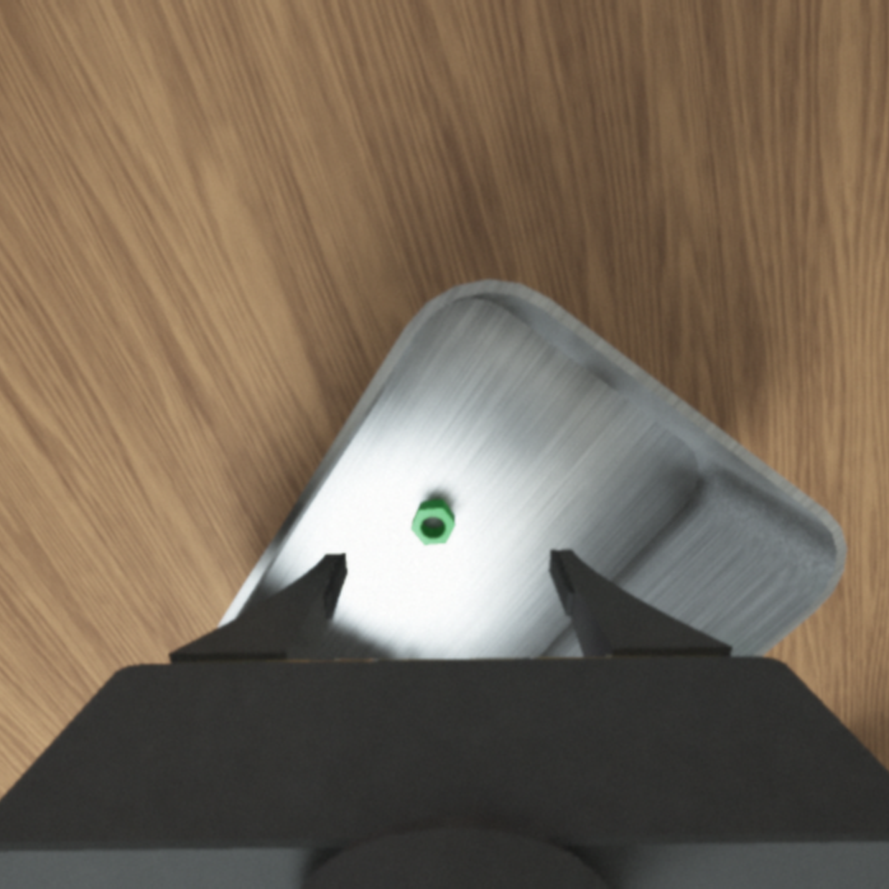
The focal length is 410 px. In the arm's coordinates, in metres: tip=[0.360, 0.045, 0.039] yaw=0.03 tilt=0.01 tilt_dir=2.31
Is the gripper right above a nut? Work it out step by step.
Nut: pixel (428, 532)
Going straight down, the gripper lands at: (448, 497)
Offset right in the picture ≈ -0.010 m
Offset up in the picture ≈ -0.017 m
Picture right, in the arm's axes = (cos(yaw), sin(yaw)) = (cos(0.03), sin(0.03)) = (1.000, 0.030)
Picture up, in the arm's axes = (-sin(yaw), cos(yaw)) = (-0.030, 1.000)
Move = offset right × picture right + offset up × picture up = -0.010 × (1.000, 0.030) + (-0.017) × (-0.030, 1.000) = (-0.009, -0.017) m
Goal = tip + move = (0.360, 0.045) + (-0.009, -0.017) = (0.351, 0.028) m
Distance to move = √((-0.009)² + (-0.017)²) = 0.019 m
Lined up (within 0.02 m)? 0.019 < 0.02, so yes
